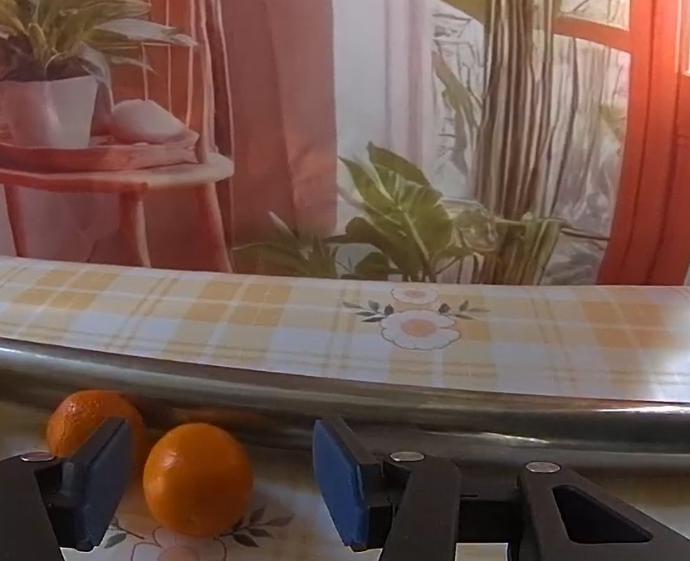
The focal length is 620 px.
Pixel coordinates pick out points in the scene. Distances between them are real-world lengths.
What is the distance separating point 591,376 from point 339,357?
0.390 ft

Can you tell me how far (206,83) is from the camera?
0.596 meters

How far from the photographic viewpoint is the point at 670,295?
0.338m

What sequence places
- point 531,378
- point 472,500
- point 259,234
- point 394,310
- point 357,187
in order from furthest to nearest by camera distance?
point 259,234
point 357,187
point 394,310
point 531,378
point 472,500

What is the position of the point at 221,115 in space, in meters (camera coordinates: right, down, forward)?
(-0.123, -0.169, 0.612)

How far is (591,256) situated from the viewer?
1.927ft

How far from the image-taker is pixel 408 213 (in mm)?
623

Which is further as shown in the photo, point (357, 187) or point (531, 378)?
point (357, 187)

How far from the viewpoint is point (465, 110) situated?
562 mm

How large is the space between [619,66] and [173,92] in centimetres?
44.0

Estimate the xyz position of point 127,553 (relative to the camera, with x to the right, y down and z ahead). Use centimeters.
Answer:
(-6.7, 8.9, 17.9)

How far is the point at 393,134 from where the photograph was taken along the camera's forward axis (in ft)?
1.933

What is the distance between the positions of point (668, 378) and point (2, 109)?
713 millimetres

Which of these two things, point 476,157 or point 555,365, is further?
point 476,157

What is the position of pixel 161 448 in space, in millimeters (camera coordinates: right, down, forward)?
(-57, 54, 186)

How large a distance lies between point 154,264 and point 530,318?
1.638 ft

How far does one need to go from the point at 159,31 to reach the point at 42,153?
0.708 ft

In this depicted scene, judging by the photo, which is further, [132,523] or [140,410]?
[140,410]

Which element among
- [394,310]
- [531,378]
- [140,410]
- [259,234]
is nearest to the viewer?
[140,410]

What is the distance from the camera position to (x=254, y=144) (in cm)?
62.5

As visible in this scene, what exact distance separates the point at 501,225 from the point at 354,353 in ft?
1.177

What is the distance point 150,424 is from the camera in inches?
8.37

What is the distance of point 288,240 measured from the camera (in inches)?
26.46
